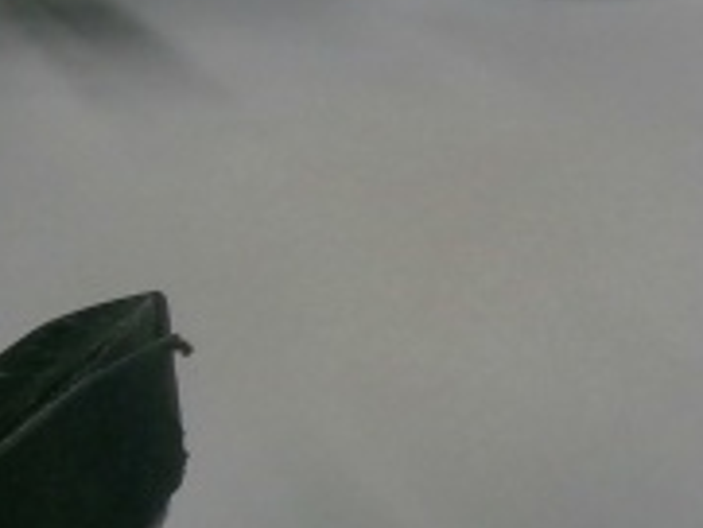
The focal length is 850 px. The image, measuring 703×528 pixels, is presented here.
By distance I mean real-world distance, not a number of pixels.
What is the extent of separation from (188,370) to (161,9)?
0.22m

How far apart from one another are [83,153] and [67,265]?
0.06 metres

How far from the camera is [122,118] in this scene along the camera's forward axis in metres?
0.32

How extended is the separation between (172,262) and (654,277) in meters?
0.13

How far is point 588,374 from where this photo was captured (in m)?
0.20

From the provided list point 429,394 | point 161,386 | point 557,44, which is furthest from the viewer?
point 557,44

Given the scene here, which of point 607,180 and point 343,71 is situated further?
point 343,71

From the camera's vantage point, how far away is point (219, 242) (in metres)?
0.26

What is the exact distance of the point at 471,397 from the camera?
195mm

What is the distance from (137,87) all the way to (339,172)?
10.2 centimetres

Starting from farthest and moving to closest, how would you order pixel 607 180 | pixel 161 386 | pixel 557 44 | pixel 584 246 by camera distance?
pixel 557 44 → pixel 607 180 → pixel 584 246 → pixel 161 386

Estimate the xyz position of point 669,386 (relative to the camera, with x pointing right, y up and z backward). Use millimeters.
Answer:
(74, -29, -188)

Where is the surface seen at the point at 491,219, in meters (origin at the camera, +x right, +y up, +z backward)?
(0.041, 0.013, -0.244)

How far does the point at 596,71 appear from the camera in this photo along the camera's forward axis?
0.980 feet

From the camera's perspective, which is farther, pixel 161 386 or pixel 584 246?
pixel 584 246

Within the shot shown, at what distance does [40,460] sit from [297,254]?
17.7cm

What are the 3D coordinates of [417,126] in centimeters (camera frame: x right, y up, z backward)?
(2.3, 4.7, -28.8)

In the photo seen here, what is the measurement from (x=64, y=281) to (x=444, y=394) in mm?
117

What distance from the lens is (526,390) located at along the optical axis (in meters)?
0.19

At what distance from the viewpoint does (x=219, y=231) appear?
25.9 cm

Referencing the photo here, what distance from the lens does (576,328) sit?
207 millimetres

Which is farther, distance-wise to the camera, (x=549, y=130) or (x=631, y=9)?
(x=631, y=9)

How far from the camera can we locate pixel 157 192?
27.9 cm
